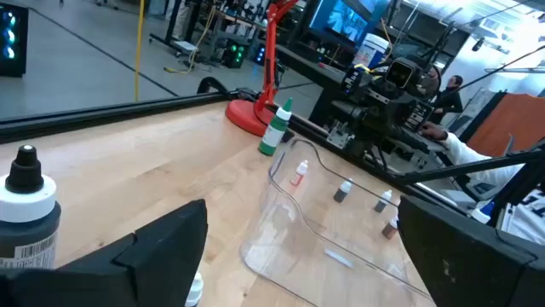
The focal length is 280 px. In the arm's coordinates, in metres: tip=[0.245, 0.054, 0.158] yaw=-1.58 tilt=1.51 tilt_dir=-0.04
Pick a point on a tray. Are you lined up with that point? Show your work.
Tray: at (341, 230)
Going straight down, the gripper lands: below the image
Error right in the image ≈ 0.173 m
Error up in the image ≈ 0.249 m
Image right, in the arm's axes = (cos(yaw), sin(yaw)) = (cos(-1.58), sin(-1.58)) = (-0.009, -1.000)
Image up, in the arm's axes = (-sin(yaw), cos(yaw)) = (1.000, -0.009)
Move = error right × image right + error up × image up = 0.173 × (-0.009, -1.000) + 0.249 × (1.000, -0.009) = (0.247, -0.175) m
New position = tip + move = (0.245, 0.054) + (0.247, -0.175) = (0.492, -0.121) m
Distance to move = √(0.247² + (-0.175)²) = 0.303 m
Lined up (within 0.02 m)? 0.303 ≥ 0.02, so no
